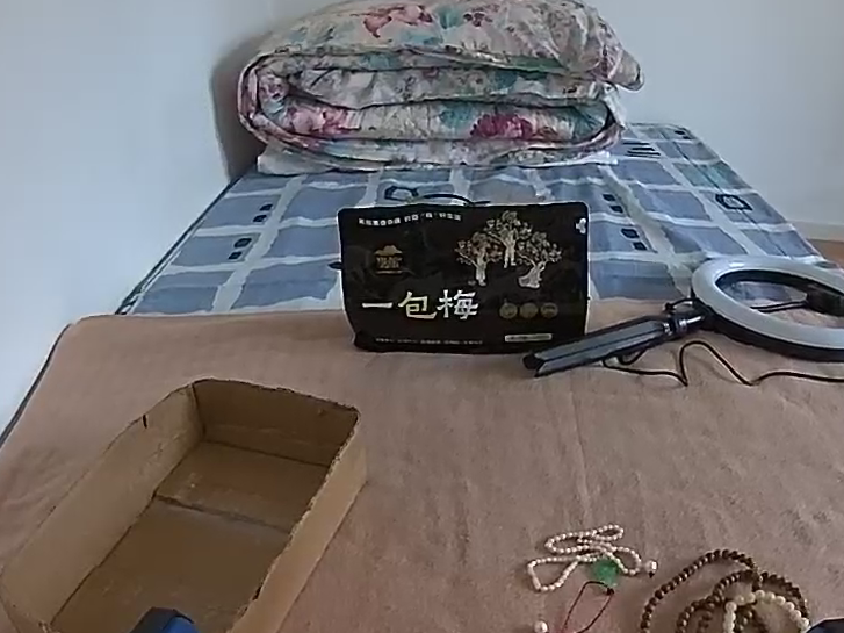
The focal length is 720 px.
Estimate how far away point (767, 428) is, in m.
0.62
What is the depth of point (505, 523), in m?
0.52
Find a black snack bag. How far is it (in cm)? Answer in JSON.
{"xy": [433, 278], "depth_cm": 67.6}
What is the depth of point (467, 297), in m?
0.68
